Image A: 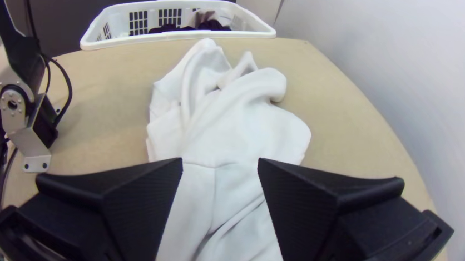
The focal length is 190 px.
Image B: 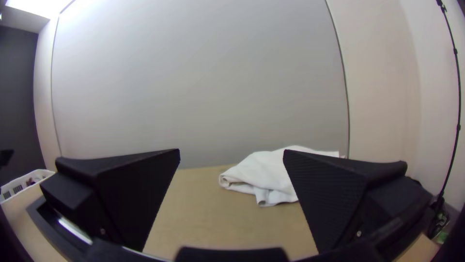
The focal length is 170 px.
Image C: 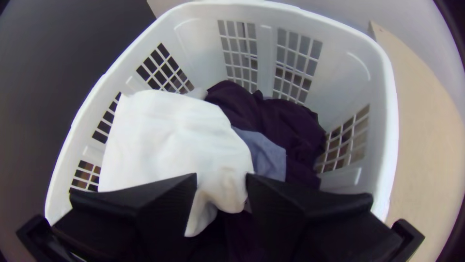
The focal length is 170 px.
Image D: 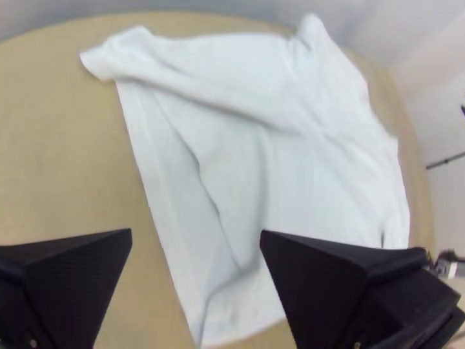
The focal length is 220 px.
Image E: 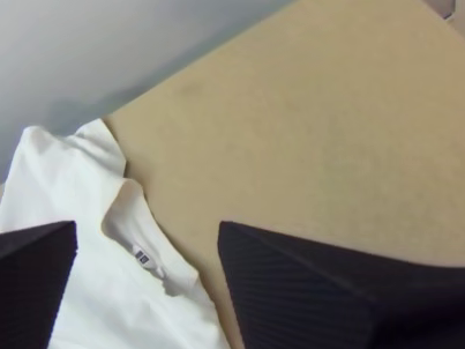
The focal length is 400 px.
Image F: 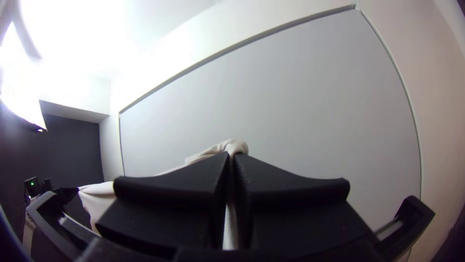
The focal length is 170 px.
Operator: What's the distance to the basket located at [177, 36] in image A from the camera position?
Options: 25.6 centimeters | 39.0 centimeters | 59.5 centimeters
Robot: 39.0 centimeters
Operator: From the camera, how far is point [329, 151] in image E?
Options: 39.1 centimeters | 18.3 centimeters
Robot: 39.1 centimeters
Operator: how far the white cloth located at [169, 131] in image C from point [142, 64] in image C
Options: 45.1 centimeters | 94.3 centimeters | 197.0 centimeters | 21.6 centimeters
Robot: 21.6 centimeters
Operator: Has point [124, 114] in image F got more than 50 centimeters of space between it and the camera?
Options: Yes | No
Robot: Yes
